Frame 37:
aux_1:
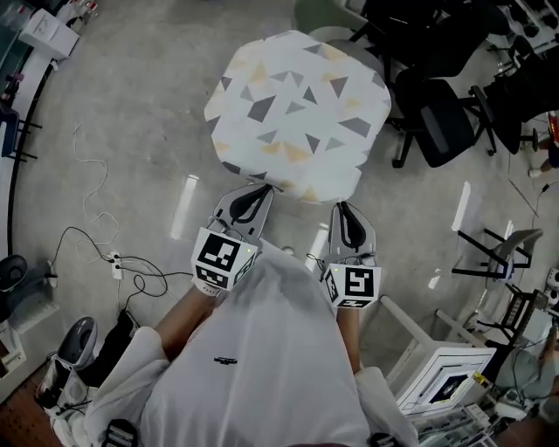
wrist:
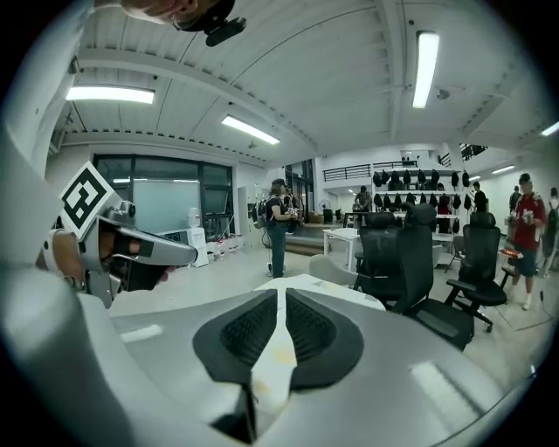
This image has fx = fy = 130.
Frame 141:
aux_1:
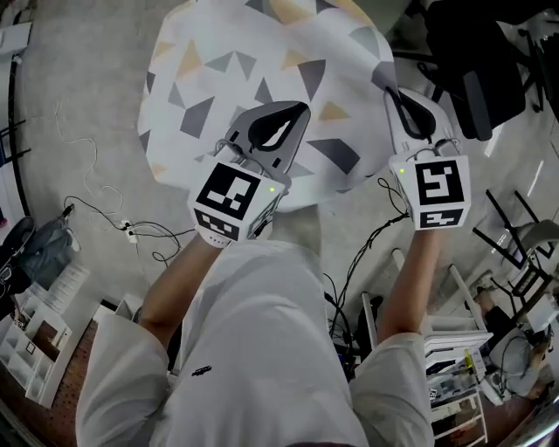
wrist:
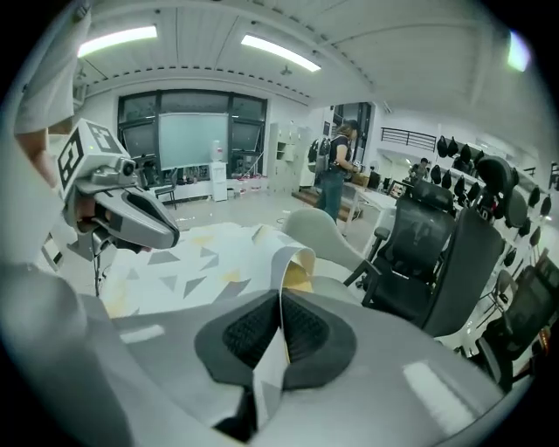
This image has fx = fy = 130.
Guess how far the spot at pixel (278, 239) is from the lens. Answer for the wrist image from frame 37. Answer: 201 centimeters
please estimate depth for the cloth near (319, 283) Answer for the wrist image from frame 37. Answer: 68 centimeters
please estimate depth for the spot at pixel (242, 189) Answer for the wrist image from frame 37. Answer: 354 centimeters
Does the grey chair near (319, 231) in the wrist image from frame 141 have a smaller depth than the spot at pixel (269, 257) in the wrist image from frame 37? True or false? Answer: true
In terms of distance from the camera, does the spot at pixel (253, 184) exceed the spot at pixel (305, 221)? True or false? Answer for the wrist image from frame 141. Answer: true
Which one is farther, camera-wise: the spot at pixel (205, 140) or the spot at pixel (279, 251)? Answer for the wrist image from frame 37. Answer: the spot at pixel (205, 140)
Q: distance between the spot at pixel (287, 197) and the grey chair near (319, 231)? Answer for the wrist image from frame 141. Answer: 283 centimeters
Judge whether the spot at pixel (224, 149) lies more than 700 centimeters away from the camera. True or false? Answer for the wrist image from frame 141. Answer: false
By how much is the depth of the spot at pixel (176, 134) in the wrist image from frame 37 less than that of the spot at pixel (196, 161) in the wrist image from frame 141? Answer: 66 centimeters
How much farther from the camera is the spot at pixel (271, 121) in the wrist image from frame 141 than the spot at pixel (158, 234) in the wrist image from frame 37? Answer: 47 centimeters
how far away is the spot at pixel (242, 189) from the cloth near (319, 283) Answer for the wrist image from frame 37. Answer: 338 centimeters
